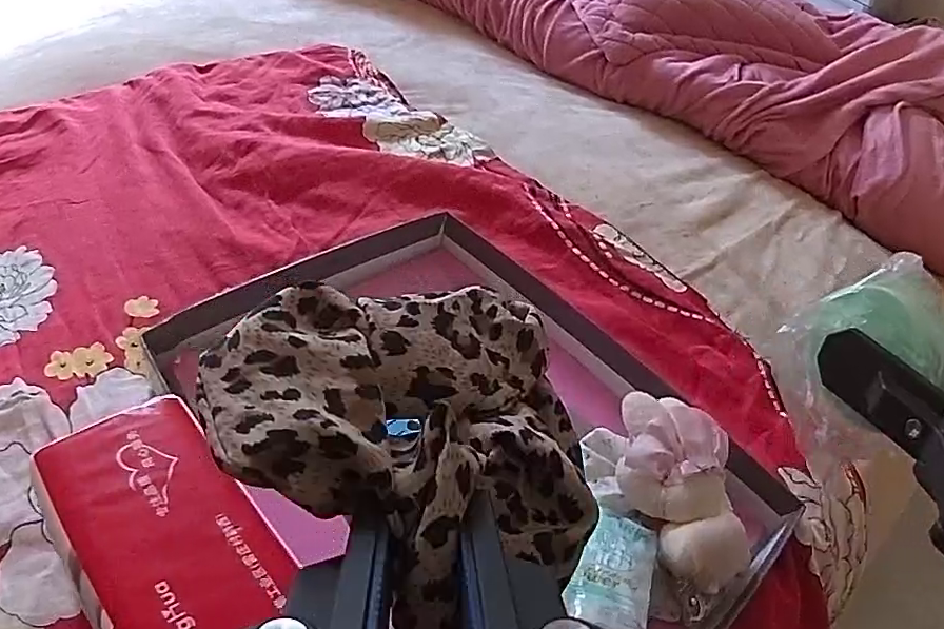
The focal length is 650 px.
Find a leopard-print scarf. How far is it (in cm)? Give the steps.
Pixel: (393, 408)
Edge pixels: (278, 294), (572, 570)
Span in the image = sqrt((572 - 278)^2 + (570 - 294)^2) = 403 px
Physical span ≈ 8.7 cm
Depth = focal length * physical span / span in the image = 650 * 8.7 / 403 = 14.0 cm
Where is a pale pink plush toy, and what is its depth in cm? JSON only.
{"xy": [667, 482], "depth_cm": 27.7}
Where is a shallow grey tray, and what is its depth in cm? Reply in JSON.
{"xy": [741, 471], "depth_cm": 32.5}
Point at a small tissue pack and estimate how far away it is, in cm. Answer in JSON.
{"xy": [609, 555], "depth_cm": 25.1}
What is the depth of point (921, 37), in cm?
64.7
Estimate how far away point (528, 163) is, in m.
0.57
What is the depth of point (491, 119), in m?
0.64
